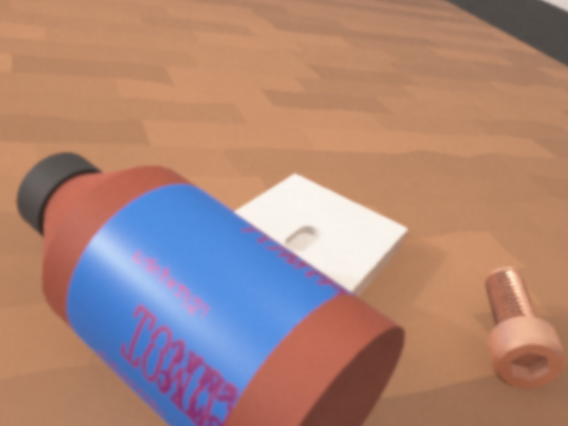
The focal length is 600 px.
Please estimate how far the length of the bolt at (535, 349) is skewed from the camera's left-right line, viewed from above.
82 degrees
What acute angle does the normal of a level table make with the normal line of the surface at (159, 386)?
87 degrees
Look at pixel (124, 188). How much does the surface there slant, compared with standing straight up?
75 degrees
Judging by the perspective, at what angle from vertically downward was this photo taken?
59 degrees
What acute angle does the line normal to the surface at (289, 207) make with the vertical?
0 degrees
